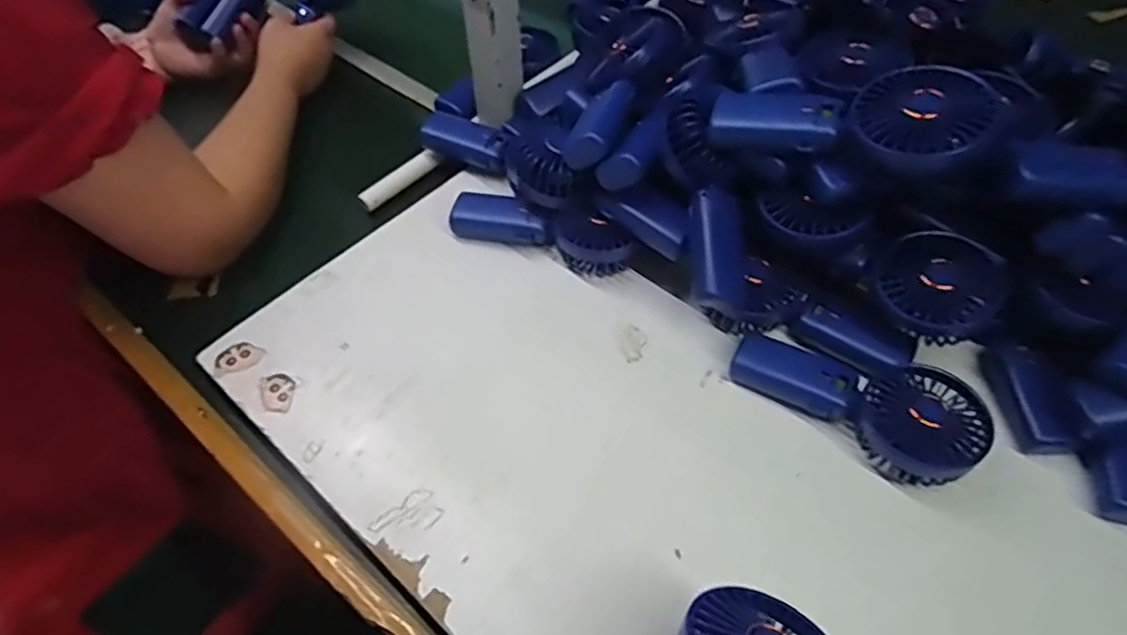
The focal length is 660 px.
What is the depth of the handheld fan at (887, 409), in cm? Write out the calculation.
Edges: (729, 377), (994, 429)
Real size ≈ 20.5 cm
Size in pixels = √((994 − 729)² + (429 − 377)²) = 270 px
Distance from the camera = focal length × real size / size in pixels = 660 × 20.5 / 270 = 50.1 cm
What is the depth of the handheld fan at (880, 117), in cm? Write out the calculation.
Edges: (709, 121), (1011, 121)
Real size ≈ 21.0 cm
Size in pixels = 1011 − 709 = 302 px
Distance from the camera = focal length × real size / size in pixels = 660 × 21.0 / 302 = 45.9 cm
